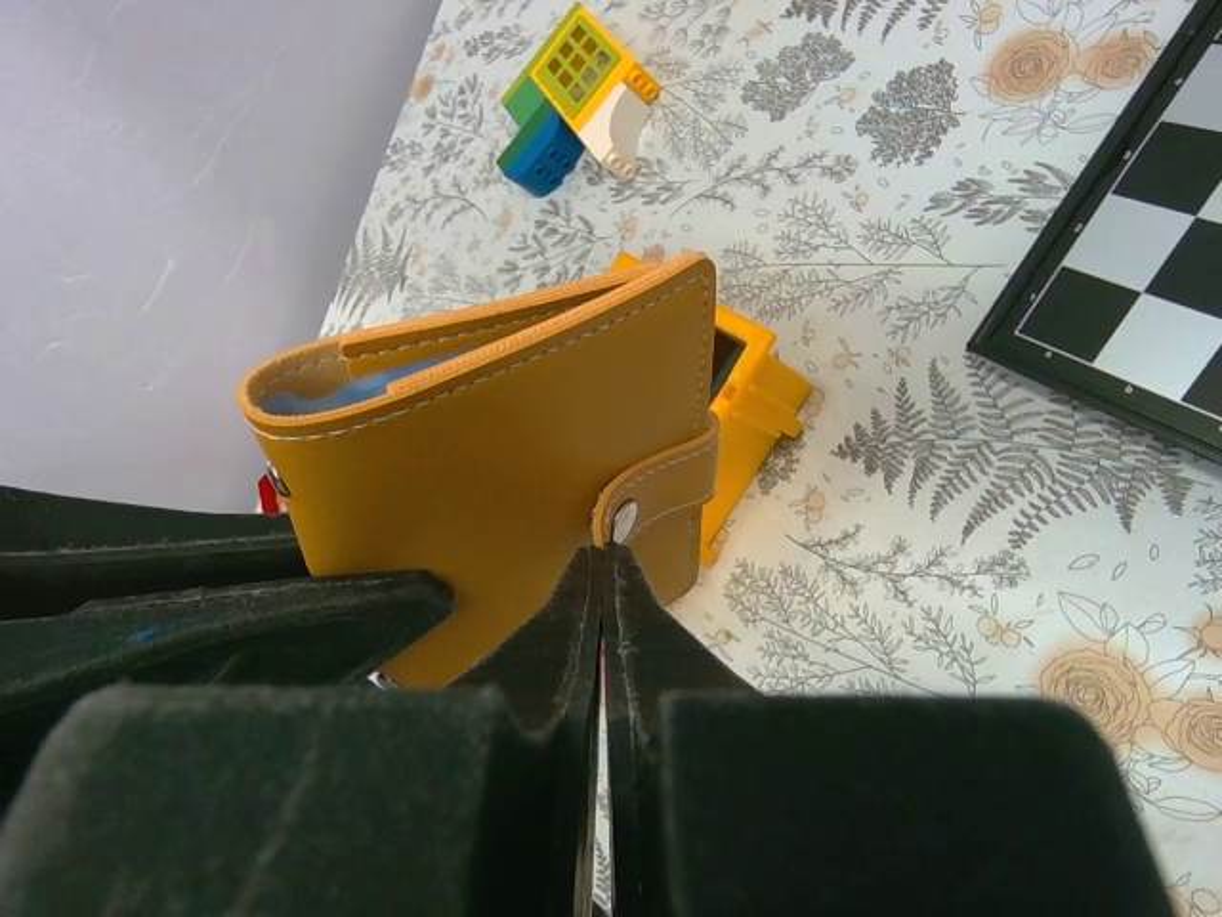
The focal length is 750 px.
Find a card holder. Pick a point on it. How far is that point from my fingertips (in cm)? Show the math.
Where the fingertips would meet: at (604, 566), depth: about 14.9 cm
Card holder: at (468, 444), depth: about 11.8 cm
Forward = object depth - fingertip depth = 11.8 - 14.9 = -3.1 cm
Right of the fingertips: about -2.1 cm
Down from the fingertips: about -2.3 cm
Total distance = sqrt(forward^2 + right^2 + down^2) = sqrt((-3.1)^2 + (-2.1)^2 + (-2.3)^2) = 4.4 cm
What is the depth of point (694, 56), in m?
0.53
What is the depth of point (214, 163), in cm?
69.9
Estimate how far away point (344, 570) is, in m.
0.13
